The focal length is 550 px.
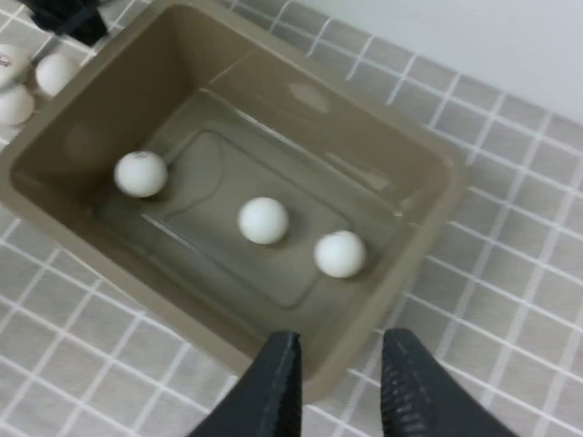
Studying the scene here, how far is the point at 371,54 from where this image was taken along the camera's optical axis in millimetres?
570

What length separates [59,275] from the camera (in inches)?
19.64

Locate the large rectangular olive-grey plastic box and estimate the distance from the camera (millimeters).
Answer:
(313, 103), 470 millimeters

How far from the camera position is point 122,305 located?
48.5 centimetres

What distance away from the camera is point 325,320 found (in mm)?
469

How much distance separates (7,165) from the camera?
1.395 feet

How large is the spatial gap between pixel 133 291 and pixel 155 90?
0.672 ft

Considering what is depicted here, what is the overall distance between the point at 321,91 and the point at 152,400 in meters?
0.287

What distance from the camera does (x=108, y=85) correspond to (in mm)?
465

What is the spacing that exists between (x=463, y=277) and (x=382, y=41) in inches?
10.33

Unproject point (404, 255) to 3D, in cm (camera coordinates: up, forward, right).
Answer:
(-2.7, 39.2, 8.2)

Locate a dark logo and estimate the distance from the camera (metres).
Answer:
(5, 62), 0.571 metres

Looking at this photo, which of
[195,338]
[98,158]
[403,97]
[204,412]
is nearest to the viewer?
[195,338]

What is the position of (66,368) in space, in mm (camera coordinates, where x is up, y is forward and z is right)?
(-124, 468, -186)

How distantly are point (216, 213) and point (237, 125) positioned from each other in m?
0.094

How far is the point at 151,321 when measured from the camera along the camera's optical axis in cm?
47.8

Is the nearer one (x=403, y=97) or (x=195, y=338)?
(x=195, y=338)

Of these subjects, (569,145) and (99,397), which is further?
(569,145)

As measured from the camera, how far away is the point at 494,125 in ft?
1.757
